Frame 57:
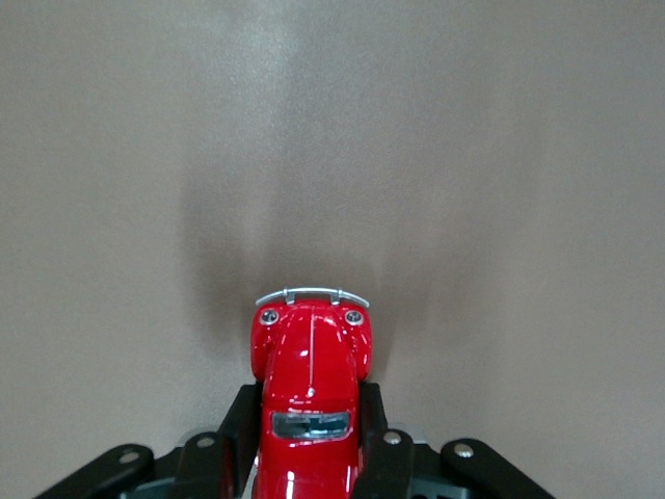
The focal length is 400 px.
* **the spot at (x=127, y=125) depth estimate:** 15.0 cm
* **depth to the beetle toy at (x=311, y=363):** 13.0 cm
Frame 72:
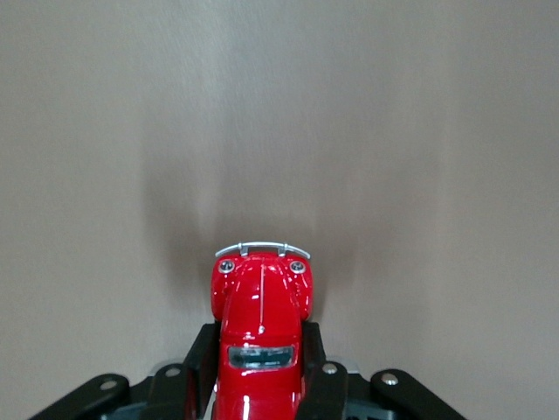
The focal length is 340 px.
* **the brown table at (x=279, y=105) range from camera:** 15.4 cm
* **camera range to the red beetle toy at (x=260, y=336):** 12.5 cm
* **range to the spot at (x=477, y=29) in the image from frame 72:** 15.5 cm
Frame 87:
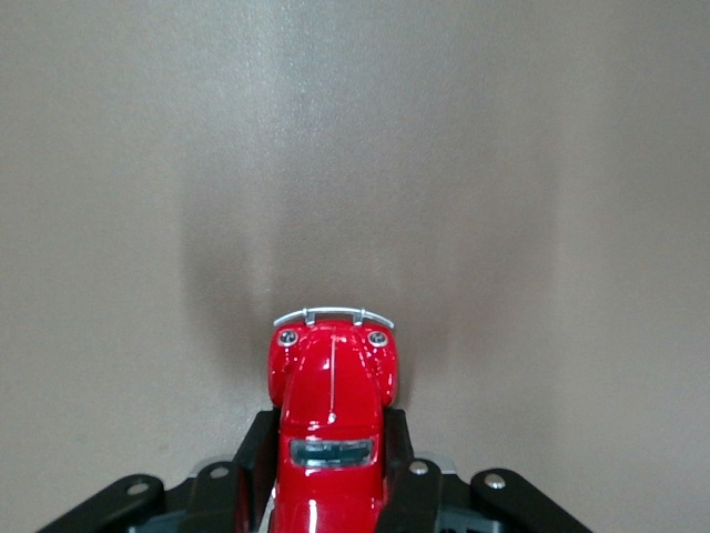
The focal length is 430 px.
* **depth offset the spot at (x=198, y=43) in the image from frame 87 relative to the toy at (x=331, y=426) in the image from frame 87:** 2.4 cm
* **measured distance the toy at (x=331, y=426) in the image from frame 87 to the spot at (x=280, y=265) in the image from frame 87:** 6.1 cm
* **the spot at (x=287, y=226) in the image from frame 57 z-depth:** 15.7 cm
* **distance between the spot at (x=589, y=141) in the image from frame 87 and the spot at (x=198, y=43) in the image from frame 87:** 14.6 cm
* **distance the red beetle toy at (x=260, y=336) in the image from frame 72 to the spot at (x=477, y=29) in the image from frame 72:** 16.6 cm
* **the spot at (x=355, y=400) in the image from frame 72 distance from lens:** 10.7 cm
